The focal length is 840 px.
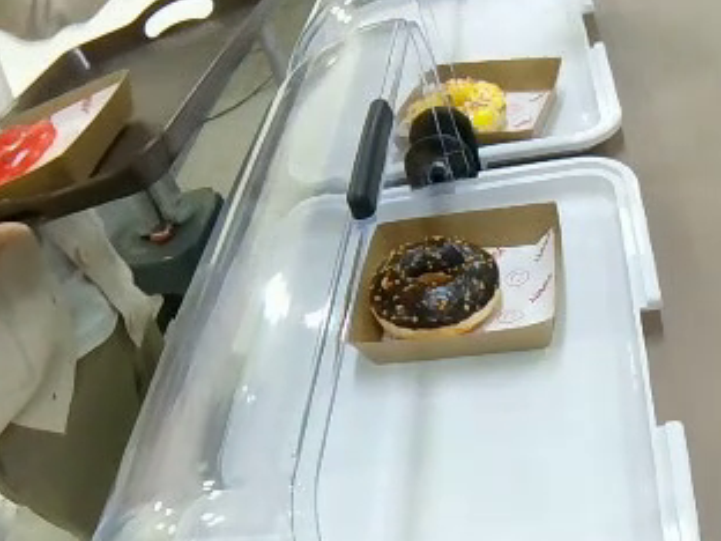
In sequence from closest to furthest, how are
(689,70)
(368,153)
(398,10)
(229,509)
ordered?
(229,509), (368,153), (398,10), (689,70)

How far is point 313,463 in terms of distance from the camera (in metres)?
0.305

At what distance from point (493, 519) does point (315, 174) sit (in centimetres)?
21.4

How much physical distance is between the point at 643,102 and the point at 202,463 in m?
0.589

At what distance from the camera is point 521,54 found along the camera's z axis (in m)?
0.858

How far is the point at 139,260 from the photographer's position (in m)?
1.738

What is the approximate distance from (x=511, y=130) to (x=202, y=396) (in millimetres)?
470

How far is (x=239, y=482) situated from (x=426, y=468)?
0.709ft

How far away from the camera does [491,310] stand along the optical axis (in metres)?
0.558

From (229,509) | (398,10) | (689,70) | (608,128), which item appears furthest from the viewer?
(689,70)

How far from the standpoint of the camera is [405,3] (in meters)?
0.606

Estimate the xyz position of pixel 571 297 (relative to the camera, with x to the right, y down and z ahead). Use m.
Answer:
(0.145, 0.017, 0.566)

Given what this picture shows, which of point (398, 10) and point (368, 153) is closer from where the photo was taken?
point (368, 153)

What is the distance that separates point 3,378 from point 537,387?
50.6 cm

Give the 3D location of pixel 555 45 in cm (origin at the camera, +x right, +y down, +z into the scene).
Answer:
(20.4, -24.2, 85.5)

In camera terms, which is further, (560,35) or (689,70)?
(560,35)

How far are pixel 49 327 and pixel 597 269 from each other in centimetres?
51.8

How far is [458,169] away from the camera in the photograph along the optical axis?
2.199 feet

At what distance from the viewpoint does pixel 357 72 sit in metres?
0.508

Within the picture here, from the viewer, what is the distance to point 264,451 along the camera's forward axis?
30.3 centimetres

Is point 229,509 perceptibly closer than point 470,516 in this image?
Yes

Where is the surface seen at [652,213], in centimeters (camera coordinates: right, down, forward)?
(22.5, -4.7, 62.2)

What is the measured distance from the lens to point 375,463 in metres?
0.508
